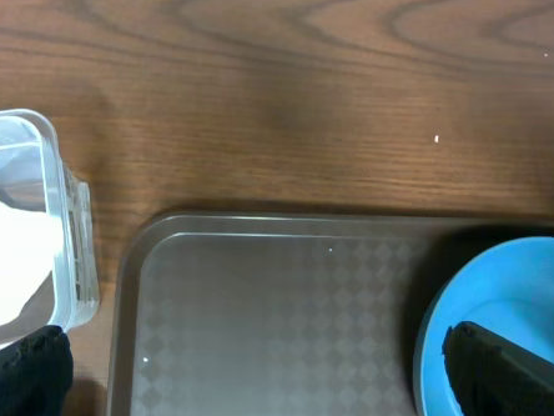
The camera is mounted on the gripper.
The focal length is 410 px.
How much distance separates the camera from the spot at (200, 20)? 36.4 cm
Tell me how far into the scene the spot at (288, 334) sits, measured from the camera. 30.6 cm
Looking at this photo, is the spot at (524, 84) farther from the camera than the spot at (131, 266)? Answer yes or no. Yes
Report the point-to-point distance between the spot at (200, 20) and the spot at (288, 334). 28.3 cm
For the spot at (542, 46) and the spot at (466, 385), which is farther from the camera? The spot at (542, 46)
